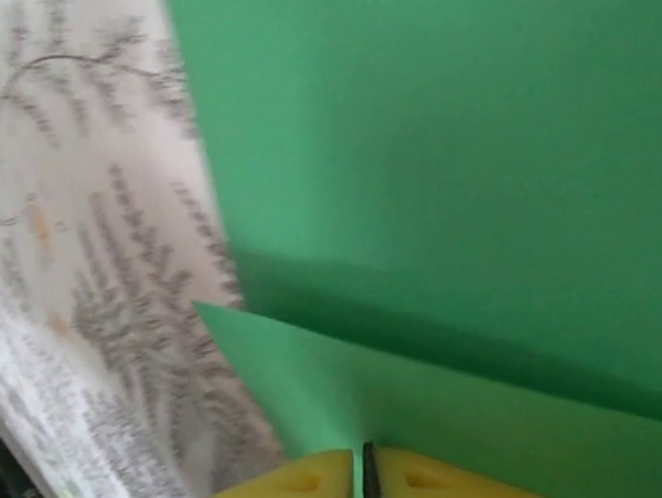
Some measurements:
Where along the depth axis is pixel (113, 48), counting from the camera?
131 millimetres.
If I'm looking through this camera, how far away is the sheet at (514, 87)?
68 millimetres.
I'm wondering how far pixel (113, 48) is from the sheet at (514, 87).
94 millimetres.
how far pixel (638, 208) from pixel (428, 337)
38 millimetres.
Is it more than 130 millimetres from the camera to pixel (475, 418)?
No.
